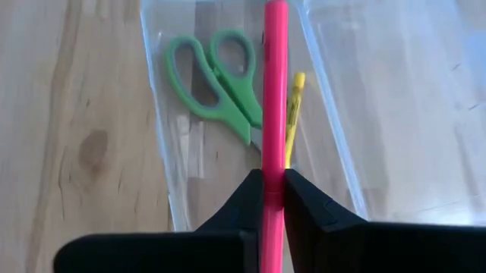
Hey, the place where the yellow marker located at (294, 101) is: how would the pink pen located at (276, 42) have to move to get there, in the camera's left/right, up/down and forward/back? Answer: right by 29mm, down by 4mm, forward by 120mm
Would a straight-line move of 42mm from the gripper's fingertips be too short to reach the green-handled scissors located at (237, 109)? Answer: yes
